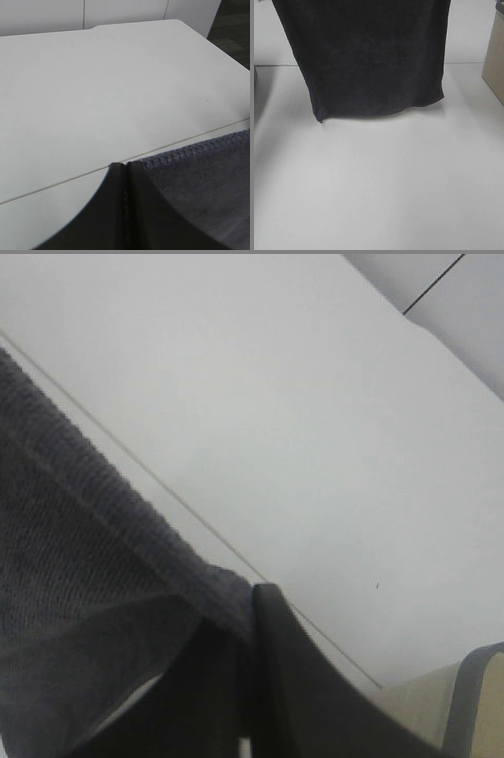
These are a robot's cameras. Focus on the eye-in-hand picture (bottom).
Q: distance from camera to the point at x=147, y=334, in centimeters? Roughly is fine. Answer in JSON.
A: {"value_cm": 55}
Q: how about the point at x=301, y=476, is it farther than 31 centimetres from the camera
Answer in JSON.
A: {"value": true}
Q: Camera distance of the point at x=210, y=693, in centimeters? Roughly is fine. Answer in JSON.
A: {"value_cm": 8}
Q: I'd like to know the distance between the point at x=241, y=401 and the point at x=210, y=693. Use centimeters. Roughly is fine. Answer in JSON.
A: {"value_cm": 52}
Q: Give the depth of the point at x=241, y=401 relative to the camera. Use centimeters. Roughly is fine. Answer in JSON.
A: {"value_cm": 58}
